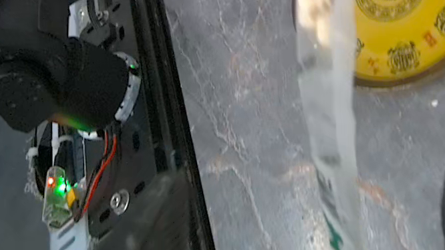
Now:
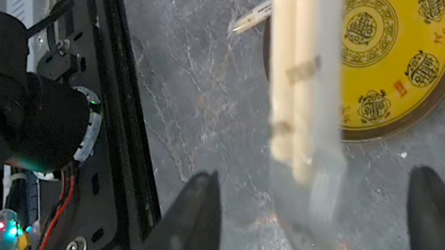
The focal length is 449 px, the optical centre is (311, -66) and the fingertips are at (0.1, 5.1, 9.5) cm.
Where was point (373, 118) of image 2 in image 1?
[403, 68]
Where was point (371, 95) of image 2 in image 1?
[400, 47]
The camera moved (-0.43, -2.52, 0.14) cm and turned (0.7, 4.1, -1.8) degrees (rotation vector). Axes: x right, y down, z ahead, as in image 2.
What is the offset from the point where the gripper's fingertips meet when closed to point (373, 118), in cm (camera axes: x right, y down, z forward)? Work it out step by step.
Match in image 1: (403, 68)
Lens distortion: small, but non-square pixels can throw off triangulation
Depth ≈ 29.2 cm
Right of the camera ≈ 4.0 cm
Down from the camera ≈ 11.2 cm
Offset = (right, down, depth) - fingertips = (4.0, 11.2, 29.2) - (0.1, 5.1, 9.5) = (3.9, 6.1, 19.7) cm
Between the fingers? no
